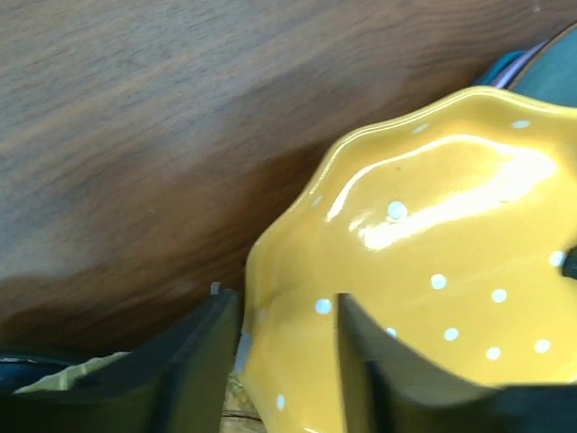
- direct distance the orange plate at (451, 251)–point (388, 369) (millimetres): 111
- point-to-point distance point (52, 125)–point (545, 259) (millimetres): 222
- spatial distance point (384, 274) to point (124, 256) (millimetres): 121
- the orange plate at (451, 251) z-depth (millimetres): 175
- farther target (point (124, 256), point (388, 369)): point (124, 256)
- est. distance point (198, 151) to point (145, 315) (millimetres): 85
